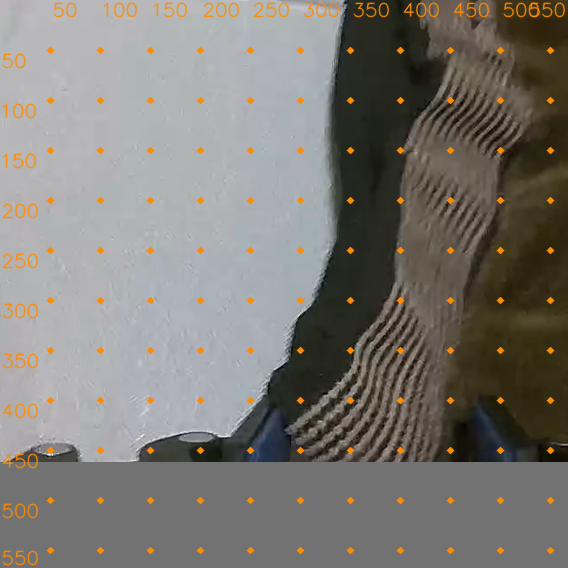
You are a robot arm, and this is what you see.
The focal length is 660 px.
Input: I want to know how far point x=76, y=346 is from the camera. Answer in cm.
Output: 20.2 cm
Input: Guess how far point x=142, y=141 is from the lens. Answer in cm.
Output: 23.7 cm
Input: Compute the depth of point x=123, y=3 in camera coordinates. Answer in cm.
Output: 27.0 cm
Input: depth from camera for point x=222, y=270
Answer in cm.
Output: 21.5 cm
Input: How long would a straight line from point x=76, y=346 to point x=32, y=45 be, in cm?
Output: 13.4 cm
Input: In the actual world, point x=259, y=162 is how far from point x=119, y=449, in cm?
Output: 10.9 cm
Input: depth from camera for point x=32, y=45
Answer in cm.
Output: 25.9 cm
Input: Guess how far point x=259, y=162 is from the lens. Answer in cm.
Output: 23.4 cm
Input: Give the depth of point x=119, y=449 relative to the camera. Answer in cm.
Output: 18.7 cm
